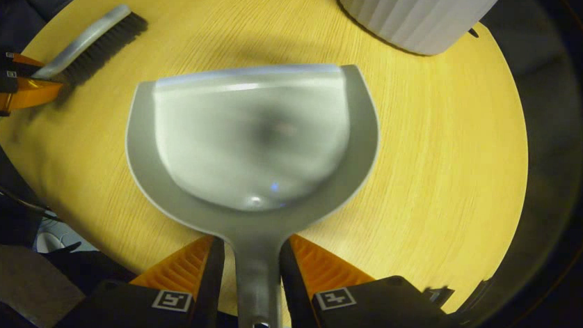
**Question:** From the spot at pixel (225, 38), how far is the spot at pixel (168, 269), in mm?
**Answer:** 282 mm

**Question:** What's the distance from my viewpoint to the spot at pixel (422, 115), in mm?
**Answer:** 246 mm

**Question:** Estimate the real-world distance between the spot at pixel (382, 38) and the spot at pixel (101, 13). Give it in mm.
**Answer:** 516 mm

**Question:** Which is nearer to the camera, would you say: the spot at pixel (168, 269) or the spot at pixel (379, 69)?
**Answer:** The spot at pixel (168, 269)

